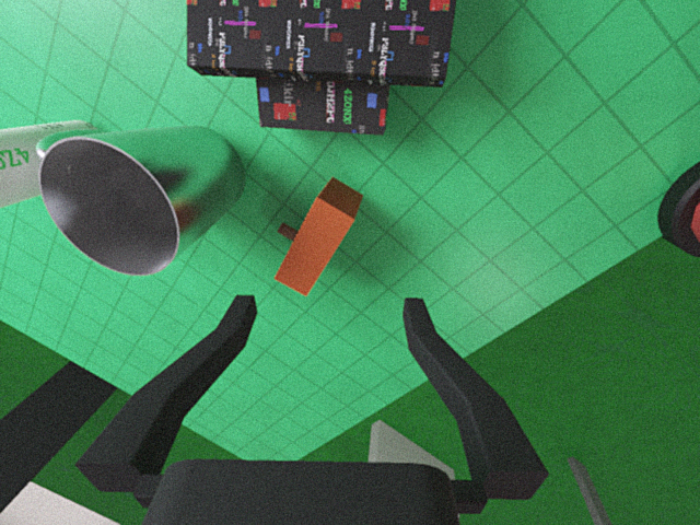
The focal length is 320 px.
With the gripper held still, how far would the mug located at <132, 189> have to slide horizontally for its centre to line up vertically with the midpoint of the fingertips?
About 16.2 cm.

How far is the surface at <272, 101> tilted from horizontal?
About 0 deg.

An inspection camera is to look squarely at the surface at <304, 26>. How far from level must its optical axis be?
About 71 deg.

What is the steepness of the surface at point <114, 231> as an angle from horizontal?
About 87 deg.

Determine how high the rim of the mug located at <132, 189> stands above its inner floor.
About 11.4 cm.

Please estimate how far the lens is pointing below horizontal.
About 59 deg.

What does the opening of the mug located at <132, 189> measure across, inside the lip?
About 9.5 cm.

